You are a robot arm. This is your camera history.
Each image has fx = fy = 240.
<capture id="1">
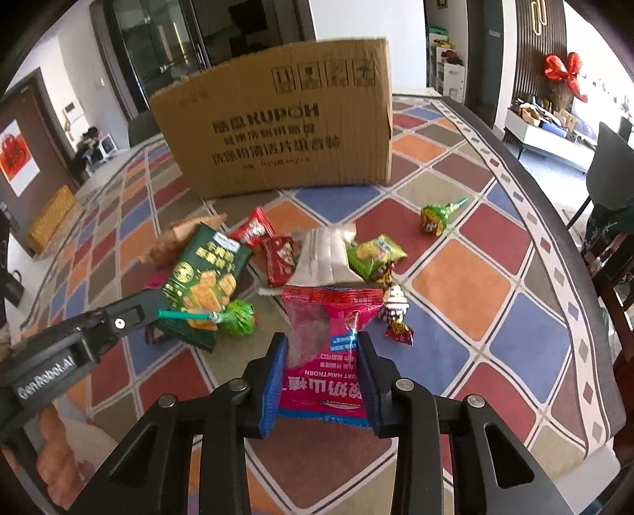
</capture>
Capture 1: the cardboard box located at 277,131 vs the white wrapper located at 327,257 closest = the white wrapper
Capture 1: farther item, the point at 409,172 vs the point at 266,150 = the point at 409,172
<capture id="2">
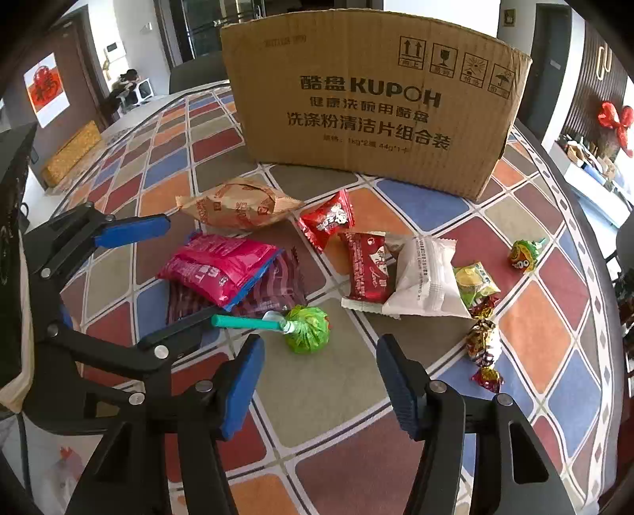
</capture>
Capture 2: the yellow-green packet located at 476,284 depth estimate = 0.128 m
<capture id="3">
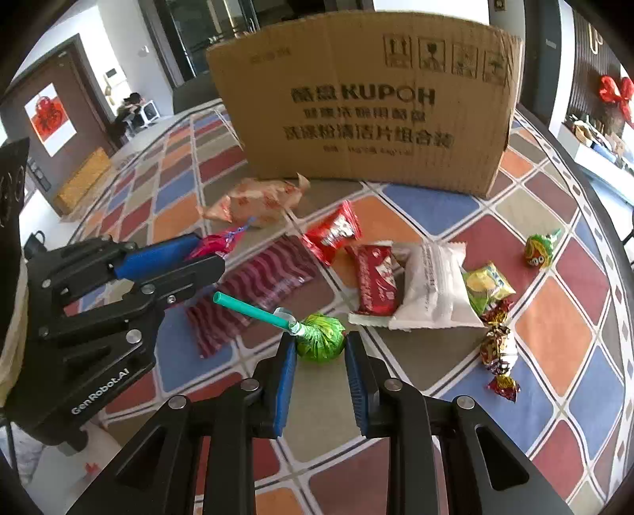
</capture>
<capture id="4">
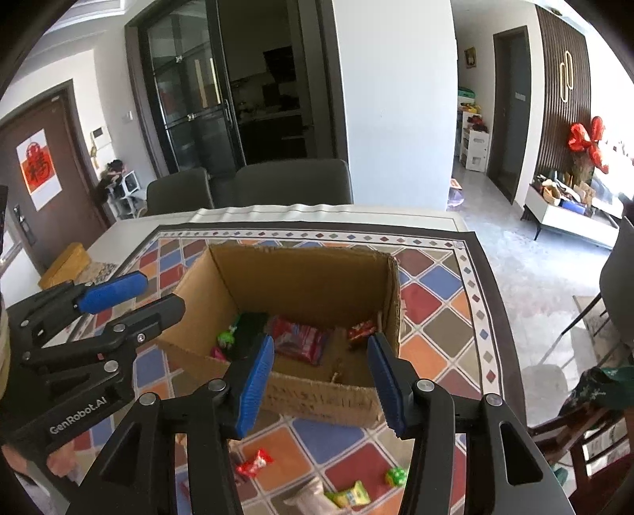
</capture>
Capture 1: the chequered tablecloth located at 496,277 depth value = 0.157 m
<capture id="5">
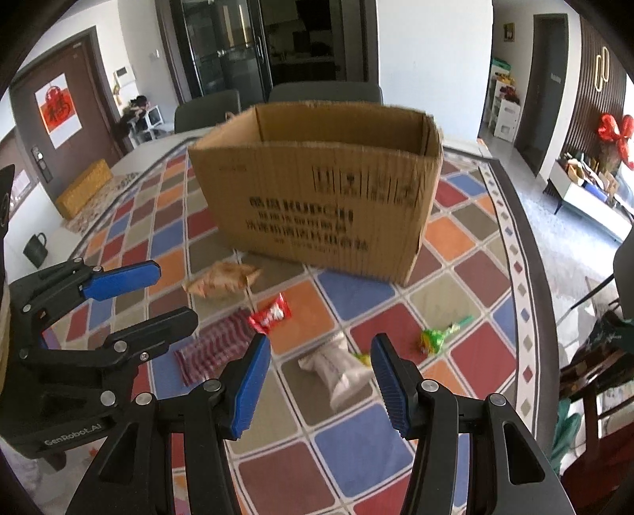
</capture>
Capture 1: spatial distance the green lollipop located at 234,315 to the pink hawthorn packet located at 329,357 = 0.076 m
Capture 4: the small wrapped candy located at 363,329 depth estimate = 0.309 m
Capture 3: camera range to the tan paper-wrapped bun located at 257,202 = 0.156 m
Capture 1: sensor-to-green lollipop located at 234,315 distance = 0.149 m
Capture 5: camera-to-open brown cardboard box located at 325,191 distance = 0.184 m
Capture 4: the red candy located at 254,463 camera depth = 0.201 m
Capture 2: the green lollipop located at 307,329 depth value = 0.117 m
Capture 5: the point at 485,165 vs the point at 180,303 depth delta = 0.148 m
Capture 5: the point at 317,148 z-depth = 0.156 m
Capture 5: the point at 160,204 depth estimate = 0.414 m
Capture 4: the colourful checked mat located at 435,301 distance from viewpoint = 0.367 m
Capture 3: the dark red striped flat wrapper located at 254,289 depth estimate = 0.157 m
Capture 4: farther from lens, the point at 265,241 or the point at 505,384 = the point at 265,241
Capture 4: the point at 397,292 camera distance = 0.201 m
